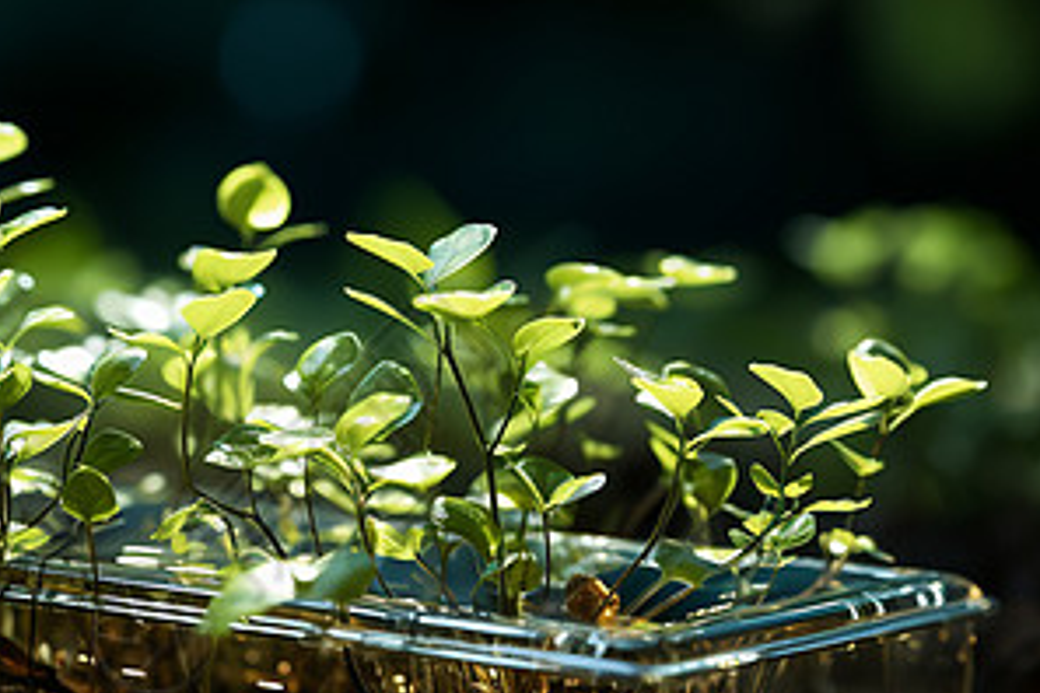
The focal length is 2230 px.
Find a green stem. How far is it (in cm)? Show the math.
Position in the image: (488, 460)
Opposite edges: (449, 330), (512, 610)
Size in pixels = sqrt((512 - 449)**2 + (610 - 330)**2) = 287 px
Real size ~ 4.3 cm
Distance = focal length * real size / size in pixels = 2230 * 4.3 / 287 = 33.4 cm
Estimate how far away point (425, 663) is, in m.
0.344
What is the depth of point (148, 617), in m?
0.370
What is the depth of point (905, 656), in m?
0.379
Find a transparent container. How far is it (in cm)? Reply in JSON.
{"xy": [351, 663], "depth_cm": 34.8}
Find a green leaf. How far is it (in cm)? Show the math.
Position in the image: (467, 302)
Opposite edges: (414, 306), (512, 295)
Size in pixels = sqrt((512 - 414)**2 + (306 - 295)**2) = 99 px
Real size ~ 1.4 cm
Distance = focal length * real size / size in pixels = 2230 * 1.4 / 99 = 31.5 cm
